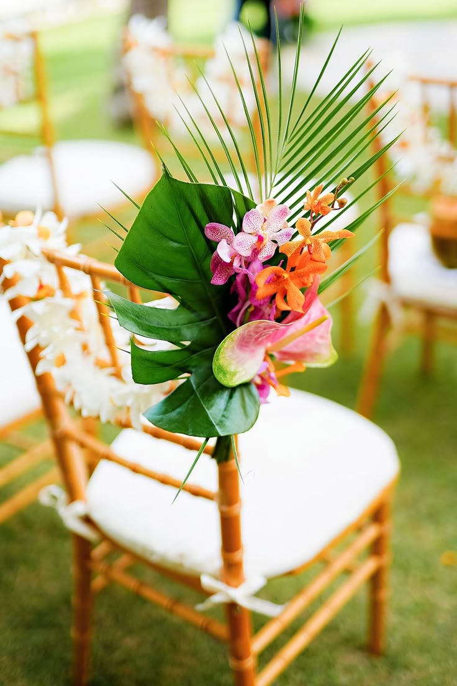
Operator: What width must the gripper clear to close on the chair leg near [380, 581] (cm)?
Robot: 2.8
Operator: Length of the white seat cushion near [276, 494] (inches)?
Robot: 19.7
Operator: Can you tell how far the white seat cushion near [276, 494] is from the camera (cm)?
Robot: 183.9
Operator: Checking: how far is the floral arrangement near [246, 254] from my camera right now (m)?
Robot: 1.415
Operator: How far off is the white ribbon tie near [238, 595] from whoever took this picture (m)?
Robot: 1.708
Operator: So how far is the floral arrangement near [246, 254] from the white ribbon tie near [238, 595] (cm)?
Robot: 56.9
